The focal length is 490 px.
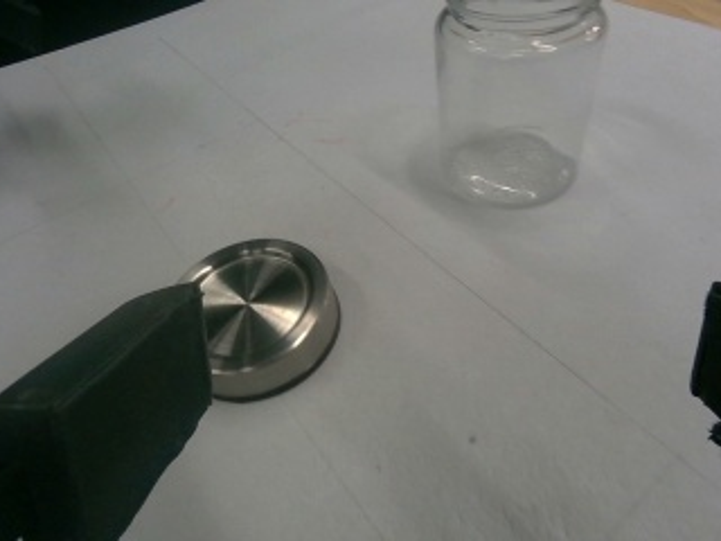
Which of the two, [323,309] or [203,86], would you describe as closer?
[323,309]

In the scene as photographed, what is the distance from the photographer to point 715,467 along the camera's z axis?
15.2 centimetres

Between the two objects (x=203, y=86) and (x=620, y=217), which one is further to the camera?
(x=203, y=86)

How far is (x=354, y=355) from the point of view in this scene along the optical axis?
0.21 meters

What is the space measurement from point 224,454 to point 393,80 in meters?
0.28

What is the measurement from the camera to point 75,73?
440 mm

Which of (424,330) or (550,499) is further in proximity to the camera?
(424,330)

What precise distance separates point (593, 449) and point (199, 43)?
44.7 centimetres

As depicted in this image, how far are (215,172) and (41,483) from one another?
0.27 m

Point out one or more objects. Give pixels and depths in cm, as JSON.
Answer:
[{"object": "jar", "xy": [512, 95], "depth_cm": 21.6}, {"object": "lid", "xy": [262, 314], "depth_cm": 20.5}]

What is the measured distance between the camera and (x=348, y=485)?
0.563 feet

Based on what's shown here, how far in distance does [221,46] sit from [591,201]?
0.35m

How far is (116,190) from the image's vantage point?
315mm

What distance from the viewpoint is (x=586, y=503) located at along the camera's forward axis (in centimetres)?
15.3

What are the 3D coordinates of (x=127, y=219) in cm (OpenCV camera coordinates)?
(-13.3, -2.9, 29.3)

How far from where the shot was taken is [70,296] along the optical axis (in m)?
0.26

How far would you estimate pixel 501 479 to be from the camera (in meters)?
0.16

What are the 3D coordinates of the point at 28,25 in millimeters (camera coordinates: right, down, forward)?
(-194, -144, 305)
